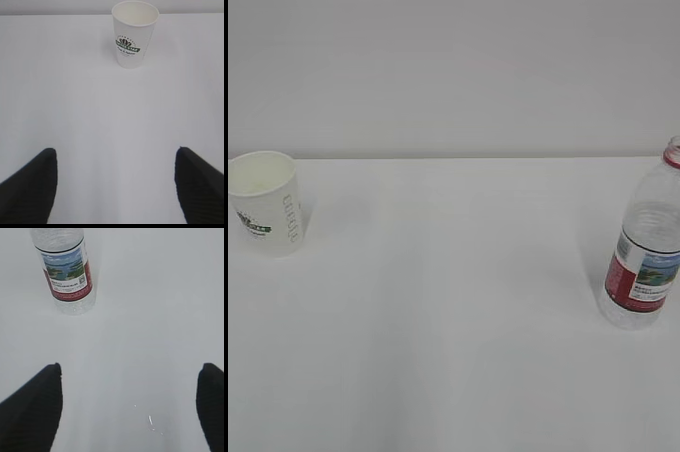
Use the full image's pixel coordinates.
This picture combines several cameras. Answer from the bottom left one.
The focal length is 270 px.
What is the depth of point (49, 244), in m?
0.318
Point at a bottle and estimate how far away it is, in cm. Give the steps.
Pixel: (63, 260)
Endpoints: (39, 256), (85, 247)
Apparent size = sqrt((85 - 39)**2 + (256 - 247)**2) = 47 px
Physical size ~ 5.8 cm
Depth = focal length * physical size / apparent size = 270 * 5.8 / 47 = 33.3 cm
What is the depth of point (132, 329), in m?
0.405
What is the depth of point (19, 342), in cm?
39.1
